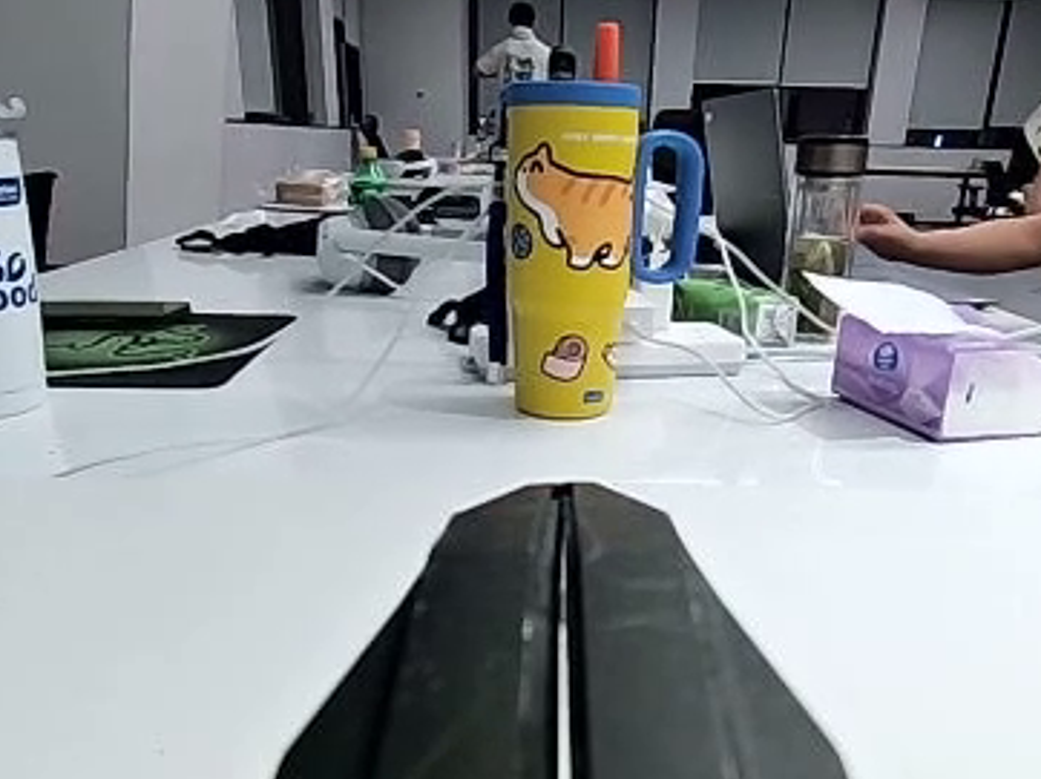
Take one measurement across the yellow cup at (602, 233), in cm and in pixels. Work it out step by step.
Real span ≈ 20.0 cm
Endpoints: (602, 84), (602, 412)
Apparent span = 412 − 84 = 328 px
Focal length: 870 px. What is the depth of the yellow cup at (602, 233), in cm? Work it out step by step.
Distance from the camera = focal length × real span ÷ apparent span = 870 × 20.0 ÷ 328 = 53.0 cm
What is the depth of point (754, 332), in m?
0.765
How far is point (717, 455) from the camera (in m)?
0.506
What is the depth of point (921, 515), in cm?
42.6
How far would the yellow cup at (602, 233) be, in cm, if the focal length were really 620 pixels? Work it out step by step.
Distance from the camera = focal length × real span ÷ apparent span = 620 × 20.0 ÷ 328 = 37.8 cm
